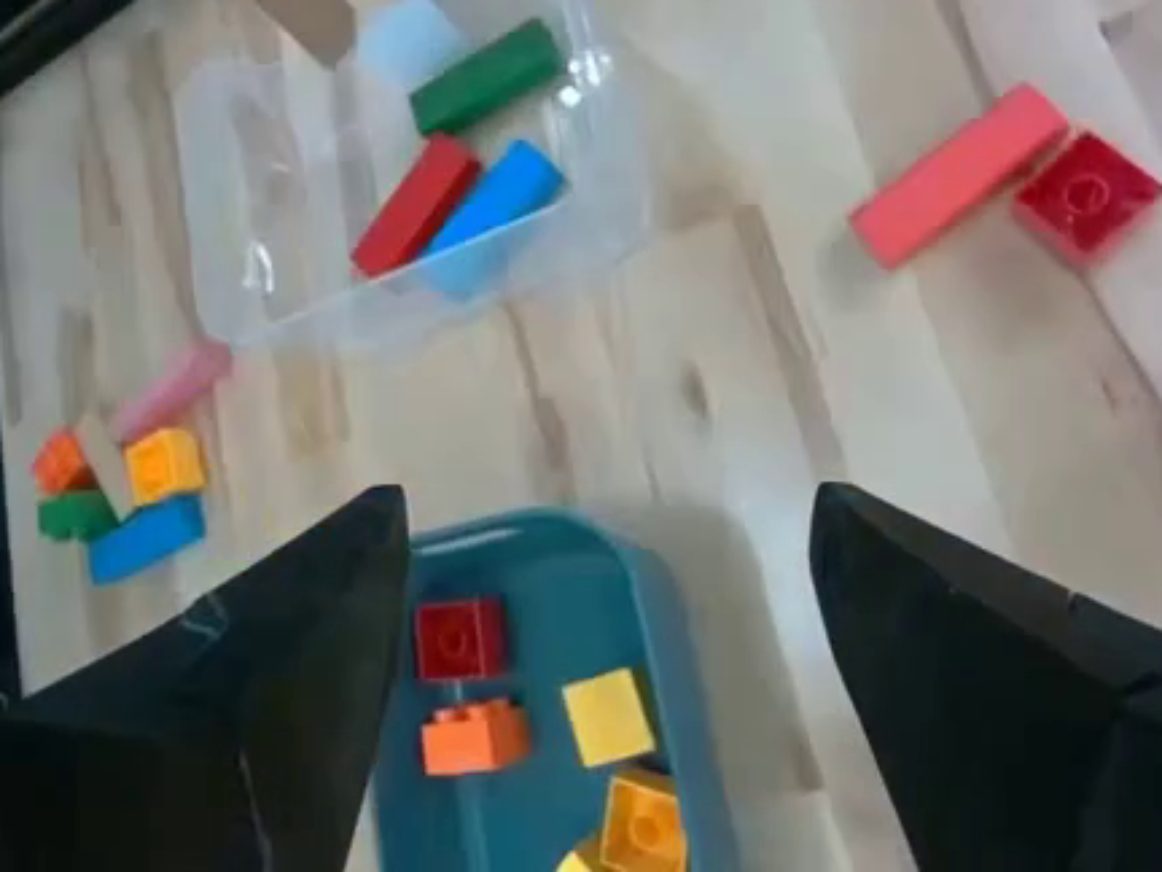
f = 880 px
Which horizontal direction in the camera image points from the red cube @ (458,625) toward the pink bar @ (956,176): right or left? -> right
To tow the pink bar further from the centre of the photo, which side of it should the rope be tied to, left or right? -> right
